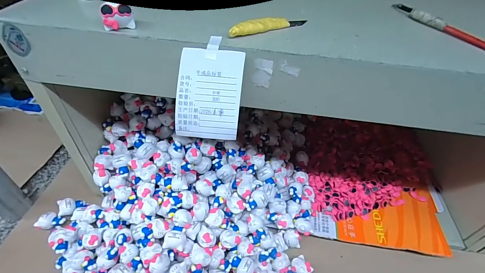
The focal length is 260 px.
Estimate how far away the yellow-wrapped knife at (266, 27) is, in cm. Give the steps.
Edge pixels: (228, 34), (306, 20)
Physical size across the view ~ 7.3 cm
Apparent size = sqrt((306 - 228)**2 + (34 - 20)**2) = 79 px
Distance from the camera = focal length * physical size / apparent size = 260 * 7.3 / 79 = 24.0 cm
